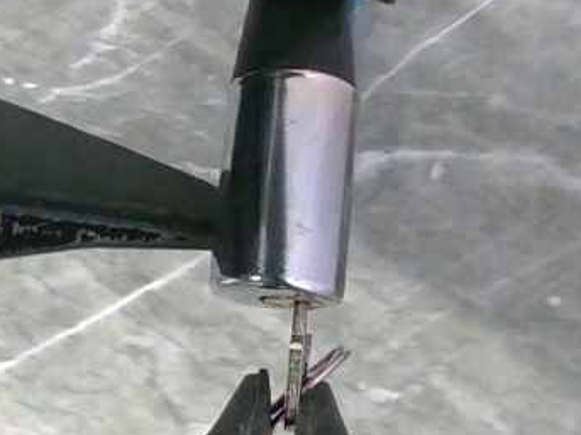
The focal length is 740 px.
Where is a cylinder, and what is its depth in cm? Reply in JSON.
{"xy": [285, 185], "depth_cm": 12.7}
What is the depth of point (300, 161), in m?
0.127
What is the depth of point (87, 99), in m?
0.348
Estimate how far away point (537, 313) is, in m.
0.318
